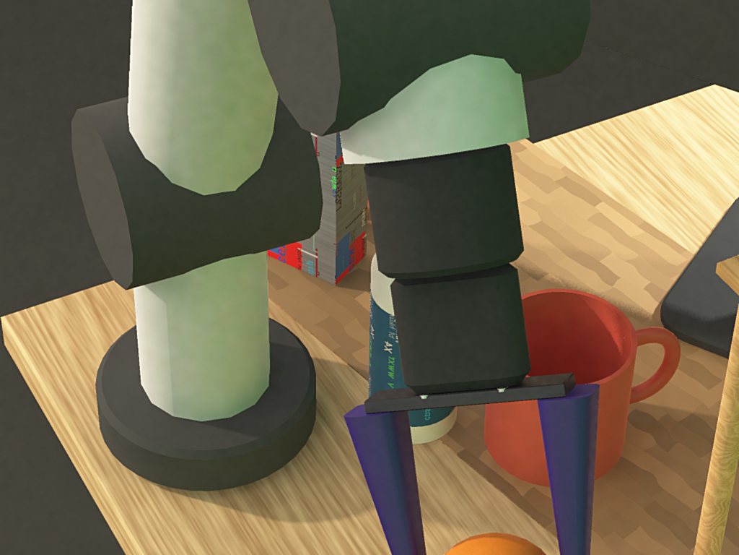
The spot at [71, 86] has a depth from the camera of 9 feet.
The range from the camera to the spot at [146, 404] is 4 feet.
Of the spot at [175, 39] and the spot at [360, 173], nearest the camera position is the spot at [175, 39].
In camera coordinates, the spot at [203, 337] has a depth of 4 feet.
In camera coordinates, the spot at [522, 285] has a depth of 5 feet.
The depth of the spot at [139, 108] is 4 feet.
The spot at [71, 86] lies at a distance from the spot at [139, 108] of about 6 feet.
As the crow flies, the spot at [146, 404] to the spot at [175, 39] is 1 foot.
